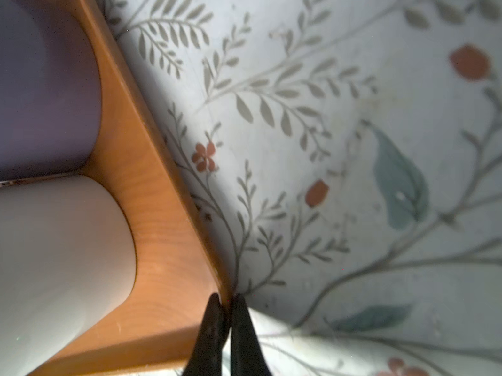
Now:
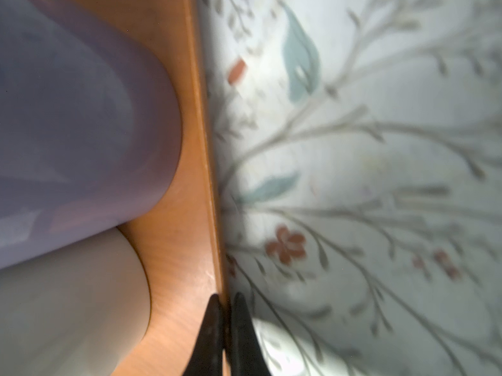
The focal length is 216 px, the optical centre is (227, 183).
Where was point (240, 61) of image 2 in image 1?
[319, 182]
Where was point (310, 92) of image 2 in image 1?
[417, 218]
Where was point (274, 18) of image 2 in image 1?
[360, 140]
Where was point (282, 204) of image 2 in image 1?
[393, 336]
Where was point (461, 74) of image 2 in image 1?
out of view
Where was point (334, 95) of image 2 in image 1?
[452, 223]
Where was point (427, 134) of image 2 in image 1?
out of view
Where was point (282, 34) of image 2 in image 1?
[371, 156]
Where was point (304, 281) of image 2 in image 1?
out of view
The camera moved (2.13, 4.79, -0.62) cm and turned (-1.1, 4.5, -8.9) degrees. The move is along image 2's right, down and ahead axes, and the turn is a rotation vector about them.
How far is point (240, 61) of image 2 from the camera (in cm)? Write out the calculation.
Match in image 1: (319, 182)
Lens distortion: small, but non-square pixels can throw off triangulation
Estimated depth ≈ 8.4 cm
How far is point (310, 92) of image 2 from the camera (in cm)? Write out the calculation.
Match in image 1: (417, 218)
Lens distortion: small, but non-square pixels can throw off triangulation
Estimated depth ≈ 7.7 cm
